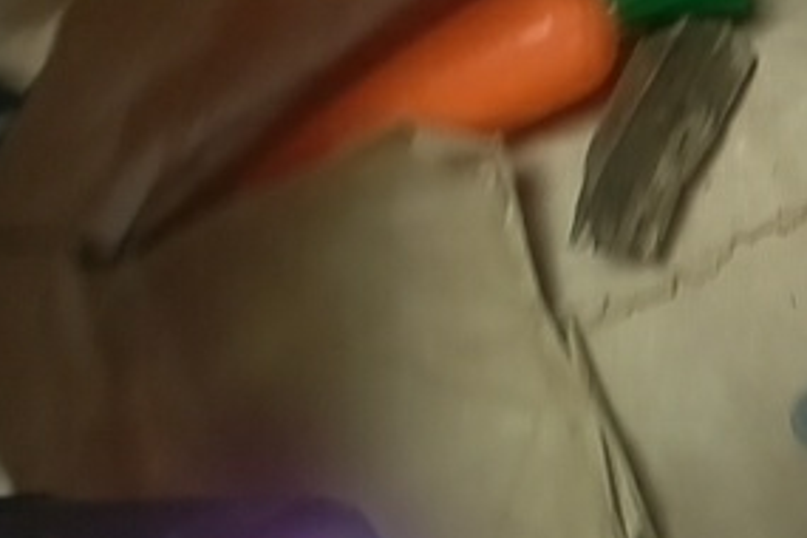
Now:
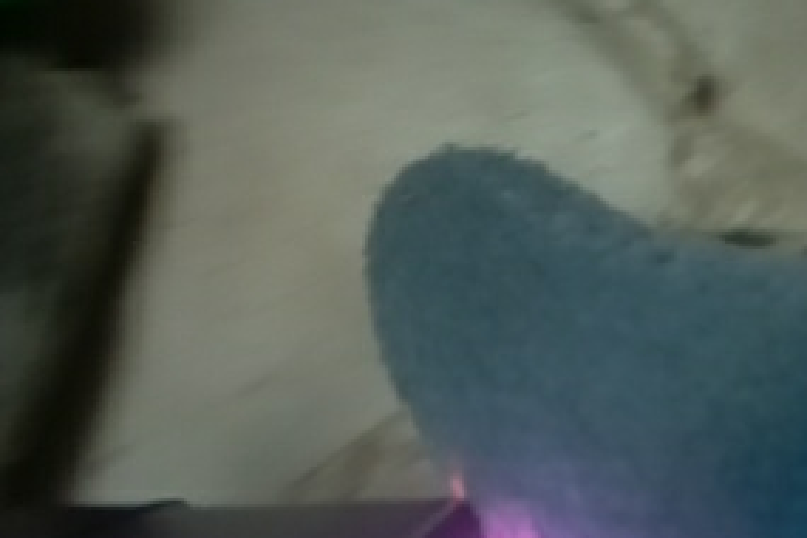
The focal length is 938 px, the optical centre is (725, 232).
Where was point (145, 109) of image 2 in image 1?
[753, 49]
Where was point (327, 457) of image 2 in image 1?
[799, 205]
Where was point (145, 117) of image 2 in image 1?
[753, 53]
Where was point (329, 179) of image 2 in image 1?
out of view
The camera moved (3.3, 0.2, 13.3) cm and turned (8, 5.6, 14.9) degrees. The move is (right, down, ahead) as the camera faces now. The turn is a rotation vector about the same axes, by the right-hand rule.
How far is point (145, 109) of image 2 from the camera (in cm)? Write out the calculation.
Same point in image 1: (753, 49)
Lens distortion: too large to triangulate
Estimated depth ~ 8.5 cm
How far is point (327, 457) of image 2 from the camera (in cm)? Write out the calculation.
Same point in image 1: (799, 205)
Lens distortion: small
Without the rotation = (799, 205) rotated by (-8, -5.6, -14.9) degrees = (716, 329)
Disparity in x = 716 - 327 = 389 px
Pixels from centre = 716 - 725 = -9 px
Depth = (focal length * move right - pixels from centre * move ahead) / disparity = (938 * 3.3 - (-9) * 13.3) / 389 = (3095.4 - (-119.7)) / 389 = 3215.1 / 389 = 8.3 cm
